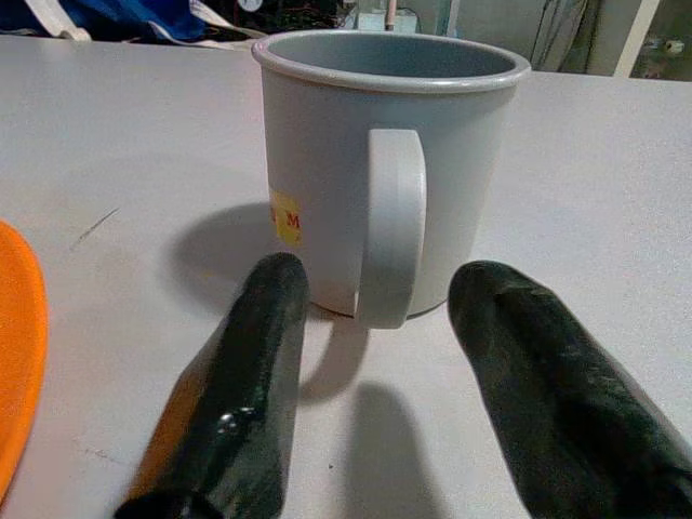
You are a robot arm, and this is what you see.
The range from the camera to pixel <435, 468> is 10.9 centimetres.
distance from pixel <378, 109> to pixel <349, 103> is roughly 0.8 centimetres
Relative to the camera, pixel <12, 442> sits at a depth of 10.1 centimetres.
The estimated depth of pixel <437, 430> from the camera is 11.7 centimetres.
